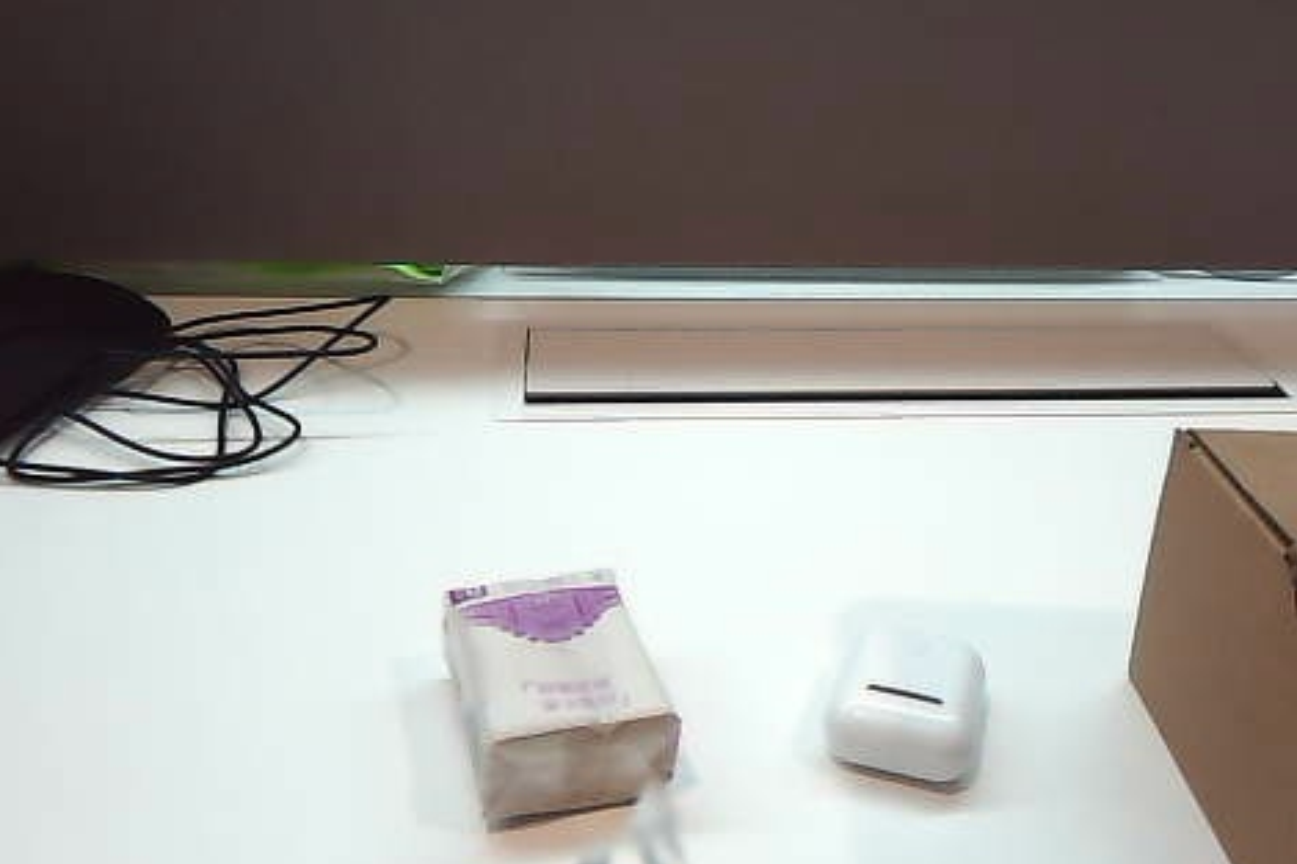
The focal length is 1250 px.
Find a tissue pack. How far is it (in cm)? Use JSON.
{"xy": [556, 694], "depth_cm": 32.6}
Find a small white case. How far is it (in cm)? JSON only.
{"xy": [912, 705], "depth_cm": 34.4}
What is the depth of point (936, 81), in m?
0.625
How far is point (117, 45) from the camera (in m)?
0.572
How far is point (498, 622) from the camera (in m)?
0.353
